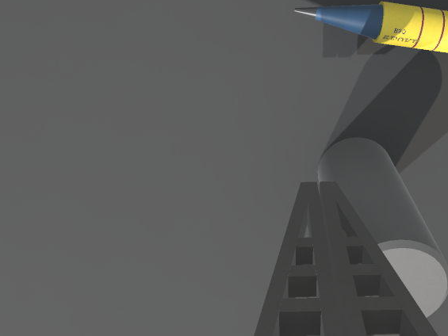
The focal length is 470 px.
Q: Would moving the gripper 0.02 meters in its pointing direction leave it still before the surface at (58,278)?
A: Yes.
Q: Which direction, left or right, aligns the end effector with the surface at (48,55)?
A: left
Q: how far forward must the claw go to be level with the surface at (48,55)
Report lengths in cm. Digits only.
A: 4.8
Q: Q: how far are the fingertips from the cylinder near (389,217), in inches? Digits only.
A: 0.7
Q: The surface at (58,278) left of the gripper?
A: Yes.
